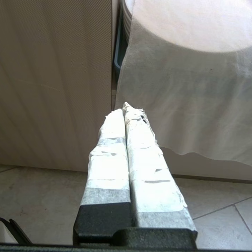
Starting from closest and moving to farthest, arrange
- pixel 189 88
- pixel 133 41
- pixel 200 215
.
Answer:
pixel 133 41 < pixel 189 88 < pixel 200 215

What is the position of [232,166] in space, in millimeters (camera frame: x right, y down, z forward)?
(273, 106, 602)

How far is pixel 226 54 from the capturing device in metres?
0.32

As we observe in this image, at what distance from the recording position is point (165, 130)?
1.475 ft

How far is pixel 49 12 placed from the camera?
22.8 cm

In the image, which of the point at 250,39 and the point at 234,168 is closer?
the point at 250,39

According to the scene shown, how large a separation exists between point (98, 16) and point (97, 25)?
11mm

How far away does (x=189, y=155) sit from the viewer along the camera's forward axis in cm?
55.3

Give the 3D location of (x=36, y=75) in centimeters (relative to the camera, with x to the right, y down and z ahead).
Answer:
(-13.1, -7.3, 31.5)

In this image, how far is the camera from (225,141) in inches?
18.55

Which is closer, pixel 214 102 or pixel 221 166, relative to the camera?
pixel 214 102

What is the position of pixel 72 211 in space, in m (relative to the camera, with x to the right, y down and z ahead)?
(-0.160, 0.255, 0.648)

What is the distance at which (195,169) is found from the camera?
0.64m

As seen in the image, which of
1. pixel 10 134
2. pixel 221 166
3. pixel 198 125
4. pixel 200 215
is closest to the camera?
pixel 198 125

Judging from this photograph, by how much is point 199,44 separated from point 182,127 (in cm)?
17.0

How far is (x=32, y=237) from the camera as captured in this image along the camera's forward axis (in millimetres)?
604

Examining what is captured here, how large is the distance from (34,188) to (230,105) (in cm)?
59.3

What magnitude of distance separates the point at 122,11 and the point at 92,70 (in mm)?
122

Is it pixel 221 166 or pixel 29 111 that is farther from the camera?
pixel 221 166

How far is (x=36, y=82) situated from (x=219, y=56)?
0.27 metres

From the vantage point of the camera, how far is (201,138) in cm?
47.0

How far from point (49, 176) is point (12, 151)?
0.17 m

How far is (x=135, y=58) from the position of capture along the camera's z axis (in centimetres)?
32.6
